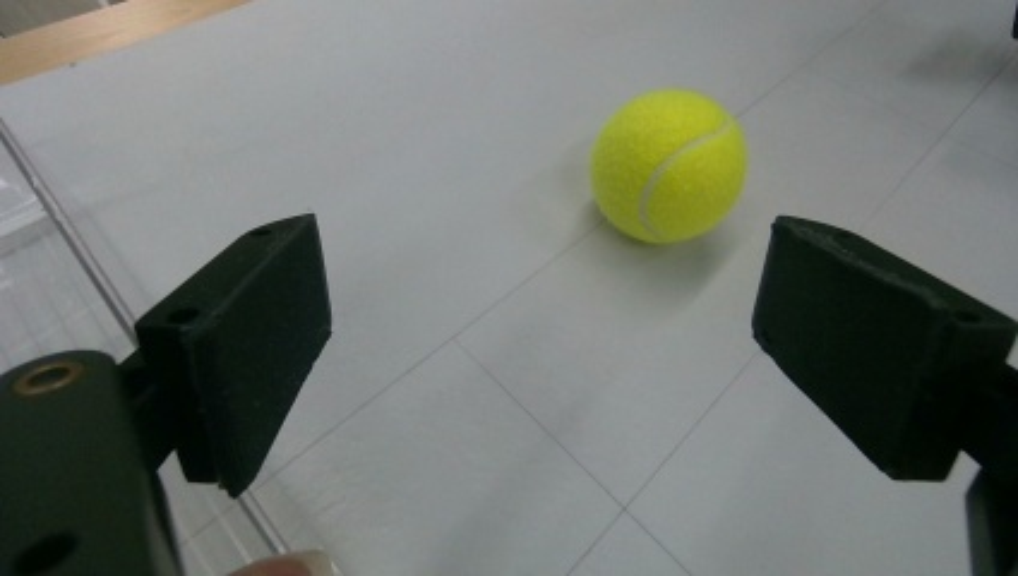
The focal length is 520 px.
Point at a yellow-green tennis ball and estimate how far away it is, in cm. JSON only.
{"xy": [668, 150], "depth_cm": 20.3}
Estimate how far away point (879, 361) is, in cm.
7.3
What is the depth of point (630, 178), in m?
0.211
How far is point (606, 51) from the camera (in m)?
0.343
